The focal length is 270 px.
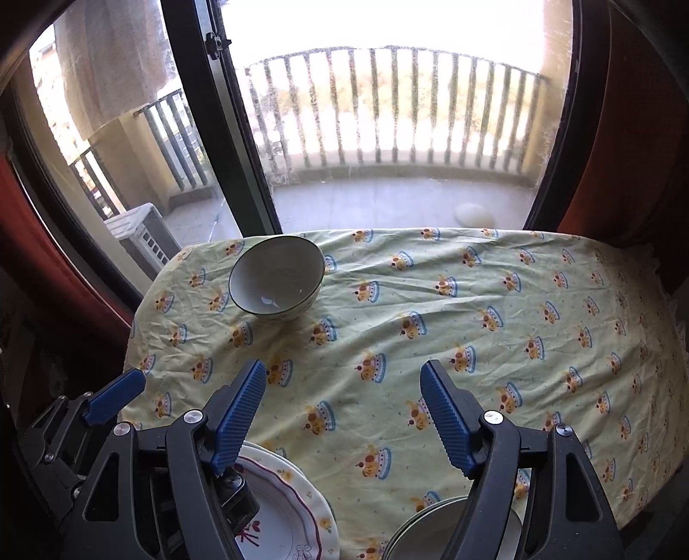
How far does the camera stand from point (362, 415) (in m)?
0.278

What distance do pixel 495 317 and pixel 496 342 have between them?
0.039 meters

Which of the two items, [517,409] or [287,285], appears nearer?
[517,409]

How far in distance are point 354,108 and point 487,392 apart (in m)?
0.545

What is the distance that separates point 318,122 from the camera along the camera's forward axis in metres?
0.469

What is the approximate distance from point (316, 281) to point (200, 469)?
27.5 cm

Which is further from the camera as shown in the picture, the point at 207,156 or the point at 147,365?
the point at 207,156

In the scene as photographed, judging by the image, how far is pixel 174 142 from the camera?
1.653 m

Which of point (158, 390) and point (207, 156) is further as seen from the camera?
point (207, 156)

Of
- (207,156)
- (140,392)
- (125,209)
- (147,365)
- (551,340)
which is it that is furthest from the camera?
(125,209)

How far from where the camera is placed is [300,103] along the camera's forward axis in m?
0.429

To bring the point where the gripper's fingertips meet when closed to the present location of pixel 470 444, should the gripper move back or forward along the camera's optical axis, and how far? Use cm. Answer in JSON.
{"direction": "back", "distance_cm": 6.2}

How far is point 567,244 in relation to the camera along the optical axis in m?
0.391

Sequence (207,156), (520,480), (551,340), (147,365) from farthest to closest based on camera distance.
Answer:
1. (207,156)
2. (147,365)
3. (551,340)
4. (520,480)

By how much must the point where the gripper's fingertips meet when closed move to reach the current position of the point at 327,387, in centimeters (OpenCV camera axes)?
(-1.9, 7.1, 16.8)

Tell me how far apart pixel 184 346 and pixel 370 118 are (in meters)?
0.546

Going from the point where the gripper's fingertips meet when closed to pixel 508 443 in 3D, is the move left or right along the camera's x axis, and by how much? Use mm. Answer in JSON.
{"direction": "right", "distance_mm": 50}

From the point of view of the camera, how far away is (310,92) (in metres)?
0.409

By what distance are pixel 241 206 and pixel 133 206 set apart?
7.149ft

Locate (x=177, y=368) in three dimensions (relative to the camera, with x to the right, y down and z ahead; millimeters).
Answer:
(-241, 107, 324)

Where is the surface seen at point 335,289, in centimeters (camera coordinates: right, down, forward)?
(-1.0, -0.9, 38.1)

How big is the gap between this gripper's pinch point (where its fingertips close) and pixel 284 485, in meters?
0.162

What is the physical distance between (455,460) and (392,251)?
36.8 centimetres

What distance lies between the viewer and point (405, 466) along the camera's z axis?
0.240m

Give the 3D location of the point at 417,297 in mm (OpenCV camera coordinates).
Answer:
(104, 2, 361)

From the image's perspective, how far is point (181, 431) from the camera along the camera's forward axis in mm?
70

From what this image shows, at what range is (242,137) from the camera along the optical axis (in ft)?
1.498
